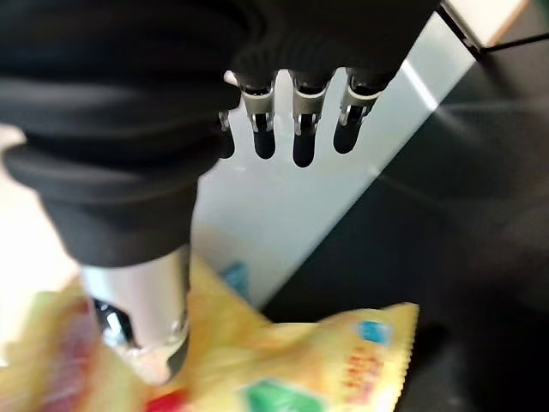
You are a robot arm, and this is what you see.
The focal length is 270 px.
1. Would you say the spot at x=271, y=91 is behind the spot at x=115, y=339, depth-wise, from the camera's view?
yep
2. Based on this photo, what's the distance between the spot at x=214, y=56 and the spot at x=189, y=58? Report lengths in mm.
roughly 6 mm
3. how far is it the spot at x=59, y=21 to the spot at x=81, y=86
Report lengths in mm.
It comes to 8 mm.
4. How far is the spot at x=271, y=91 away from the spot at x=115, y=339? Report lengths in mm.
Looks like 130 mm.
5. How far is the spot at x=81, y=86 from me, looking through this camera? Report lengths in mm.
Around 42 mm.
6. Is the separation between the spot at x=59, y=21 and the camera under 20 mm?
nope
